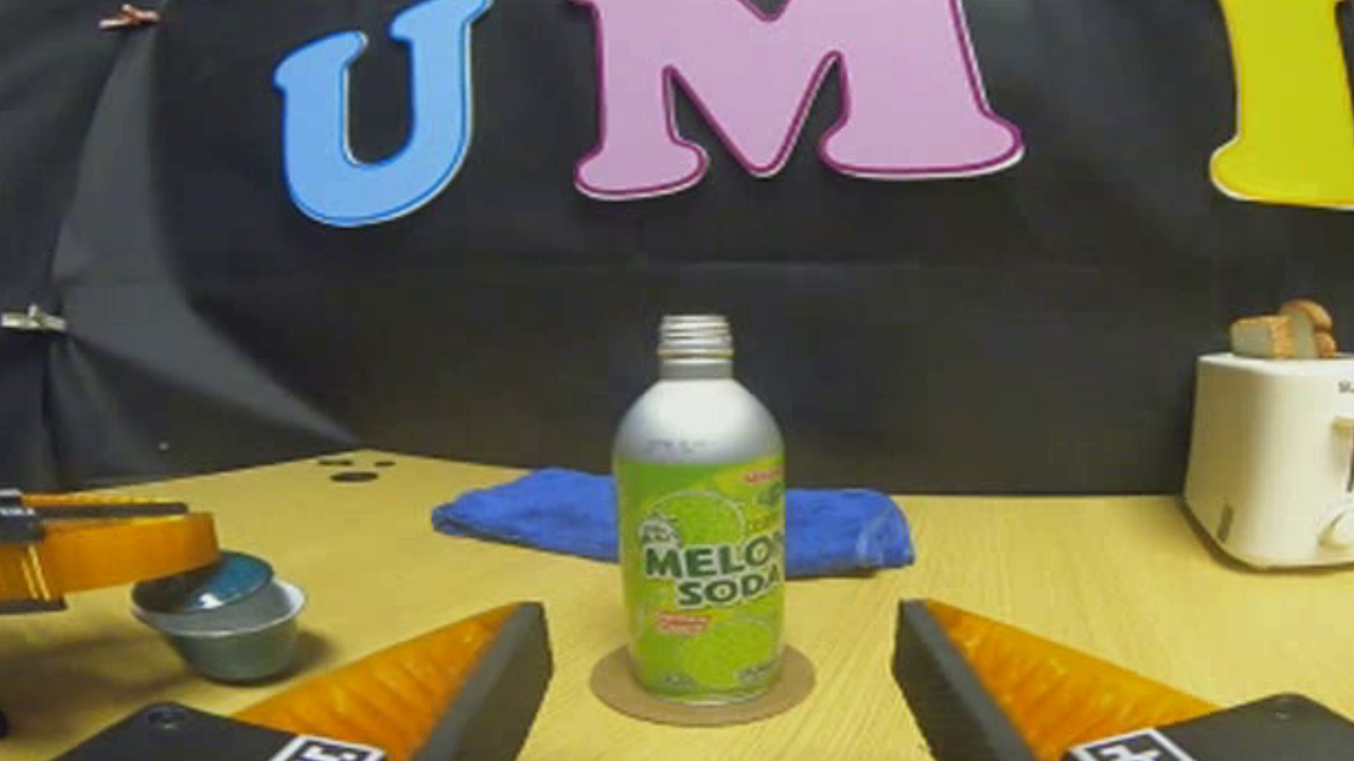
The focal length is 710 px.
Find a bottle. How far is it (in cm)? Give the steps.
Pixel: (700, 540)
Edges: (616, 516), (786, 507)
Size in the image = √((786 − 616)² + (516 − 507)²) = 170 px
Actual size ≈ 6.7 cm
Distance = focal length × actual size ÷ size in the image = 710 × 6.7 ÷ 170 = 28.0 cm
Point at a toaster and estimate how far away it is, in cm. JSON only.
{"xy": [1306, 452], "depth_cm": 31.5}
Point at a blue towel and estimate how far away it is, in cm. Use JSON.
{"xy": [594, 514], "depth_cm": 51.5}
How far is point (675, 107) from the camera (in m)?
0.58
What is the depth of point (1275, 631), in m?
0.26
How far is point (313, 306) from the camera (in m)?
0.73
